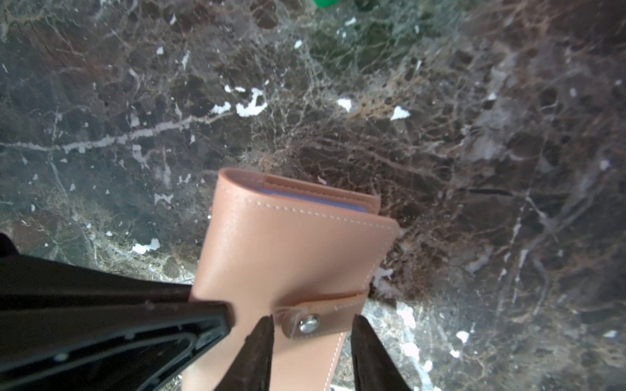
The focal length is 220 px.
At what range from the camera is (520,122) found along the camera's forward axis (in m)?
0.097

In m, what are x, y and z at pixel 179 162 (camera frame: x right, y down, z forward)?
(-0.093, -0.025, 0.156)

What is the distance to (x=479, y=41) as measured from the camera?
0.321 ft

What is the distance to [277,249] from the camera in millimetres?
85

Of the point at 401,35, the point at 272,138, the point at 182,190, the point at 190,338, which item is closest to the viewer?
the point at 190,338

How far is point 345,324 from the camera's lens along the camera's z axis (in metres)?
0.098

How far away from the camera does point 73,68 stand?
0.176m

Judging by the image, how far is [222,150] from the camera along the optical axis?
0.144 meters

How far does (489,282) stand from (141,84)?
244 mm

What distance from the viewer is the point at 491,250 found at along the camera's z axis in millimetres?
106

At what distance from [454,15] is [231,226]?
0.425 ft

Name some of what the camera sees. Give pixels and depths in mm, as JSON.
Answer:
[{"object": "snap strap", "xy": [322, 321], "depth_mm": 93}, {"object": "folded card holder", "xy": [291, 243], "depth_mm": 85}]

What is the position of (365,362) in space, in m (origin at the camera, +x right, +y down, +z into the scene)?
(0.018, 0.049, 0.072)

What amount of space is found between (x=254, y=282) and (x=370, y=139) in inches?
3.40

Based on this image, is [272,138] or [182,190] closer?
[272,138]

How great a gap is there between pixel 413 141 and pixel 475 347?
0.104m

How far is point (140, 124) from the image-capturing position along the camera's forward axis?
0.533ft

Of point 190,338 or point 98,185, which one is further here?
point 98,185
